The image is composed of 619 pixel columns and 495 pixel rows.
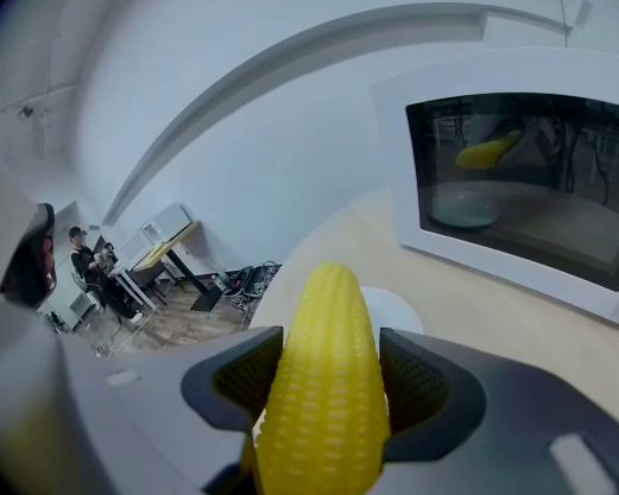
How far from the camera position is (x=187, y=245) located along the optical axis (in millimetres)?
1929

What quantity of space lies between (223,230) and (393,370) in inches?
69.30

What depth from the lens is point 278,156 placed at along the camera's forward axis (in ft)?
3.46

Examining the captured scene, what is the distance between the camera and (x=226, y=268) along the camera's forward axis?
1.98 meters

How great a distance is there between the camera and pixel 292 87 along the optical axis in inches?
30.94

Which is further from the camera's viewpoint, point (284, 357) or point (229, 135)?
point (229, 135)

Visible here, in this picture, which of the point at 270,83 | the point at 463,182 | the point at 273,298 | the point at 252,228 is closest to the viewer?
the point at 463,182

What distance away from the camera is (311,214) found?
1.25 metres

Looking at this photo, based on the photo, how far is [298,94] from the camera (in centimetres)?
80.4

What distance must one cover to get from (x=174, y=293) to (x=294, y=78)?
292.1 cm

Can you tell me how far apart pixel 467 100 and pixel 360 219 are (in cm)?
34.2

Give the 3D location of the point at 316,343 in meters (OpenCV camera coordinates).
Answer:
(0.002, 0.044, 0.077)

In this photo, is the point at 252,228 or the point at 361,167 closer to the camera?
the point at 361,167

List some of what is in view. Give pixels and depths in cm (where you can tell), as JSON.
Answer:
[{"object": "yellow corn cob", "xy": [323, 397], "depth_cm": 5.8}, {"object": "white microwave", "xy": [547, 182]}, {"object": "white plate", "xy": [402, 306], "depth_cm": 19.5}]

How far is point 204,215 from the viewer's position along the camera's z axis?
155.3 cm

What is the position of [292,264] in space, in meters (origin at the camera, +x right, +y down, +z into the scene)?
(-0.036, 0.036, 0.384)

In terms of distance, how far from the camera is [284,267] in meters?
0.39

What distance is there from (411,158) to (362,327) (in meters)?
0.20
